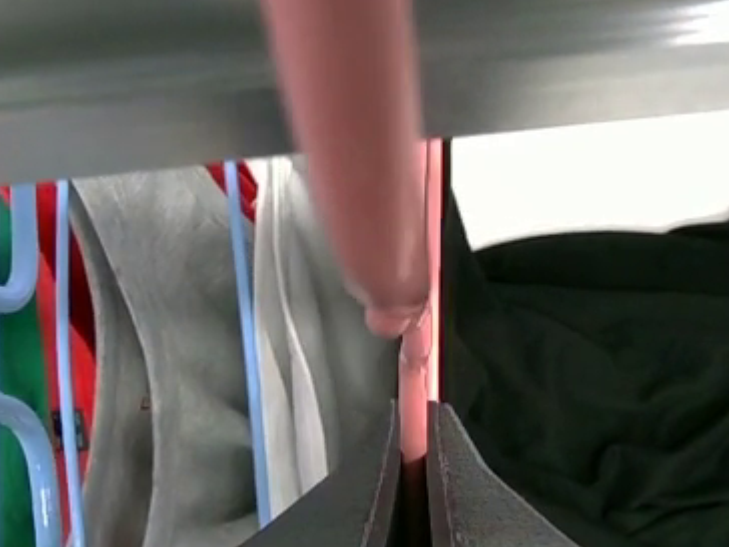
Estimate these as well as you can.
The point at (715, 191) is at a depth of 0.533m.
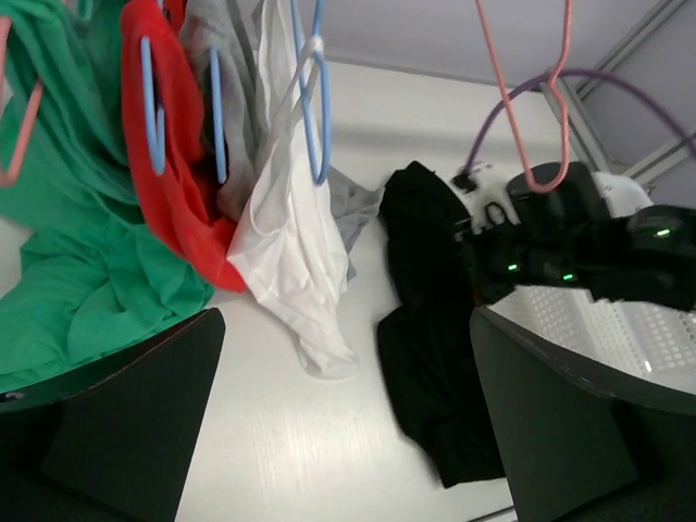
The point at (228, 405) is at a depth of 0.441m.
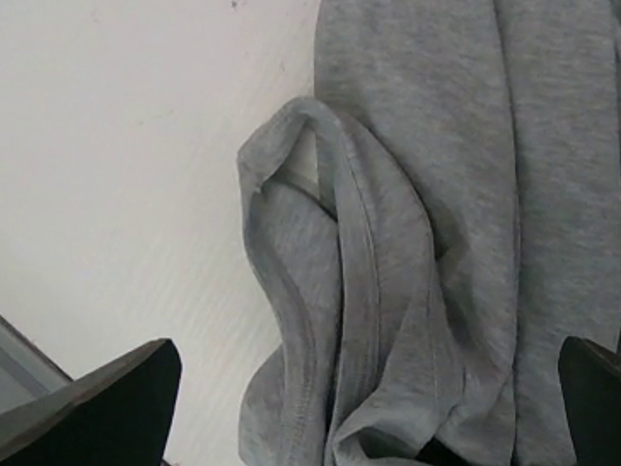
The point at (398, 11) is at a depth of 0.278m.
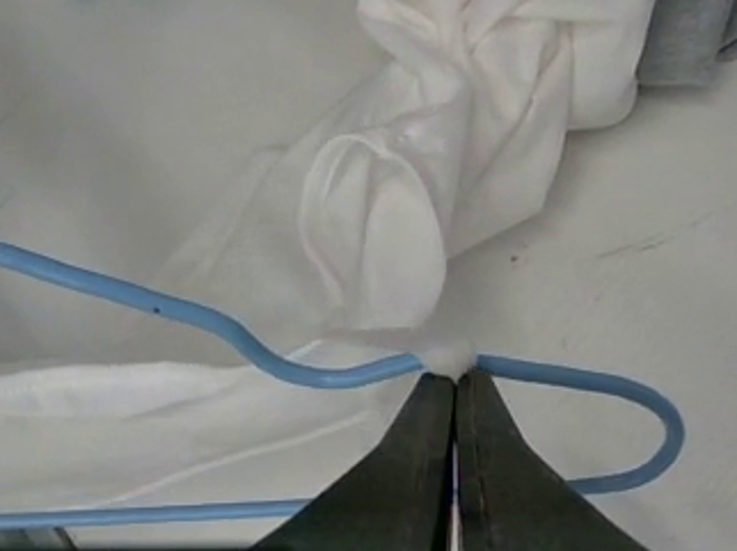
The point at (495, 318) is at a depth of 0.328m.
